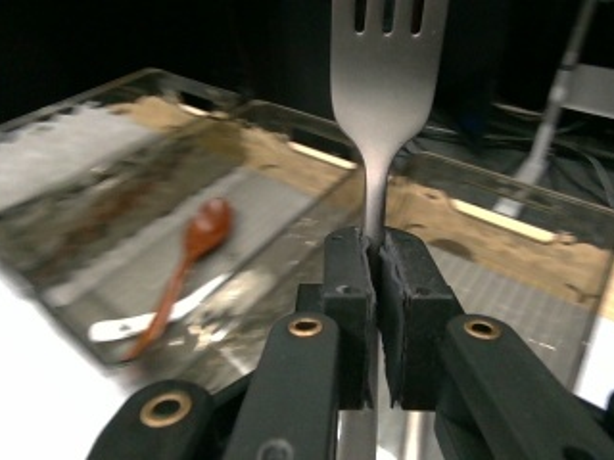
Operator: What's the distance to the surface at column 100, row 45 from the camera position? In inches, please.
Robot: 45.2 in
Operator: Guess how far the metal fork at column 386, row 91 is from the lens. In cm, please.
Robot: 9.2 cm
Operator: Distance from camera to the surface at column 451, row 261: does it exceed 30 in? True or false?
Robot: False
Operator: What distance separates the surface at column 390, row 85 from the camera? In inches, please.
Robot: 3.6 in
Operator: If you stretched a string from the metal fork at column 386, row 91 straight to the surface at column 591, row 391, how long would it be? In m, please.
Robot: 0.259 m
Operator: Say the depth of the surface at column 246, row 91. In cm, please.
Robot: 155.4 cm
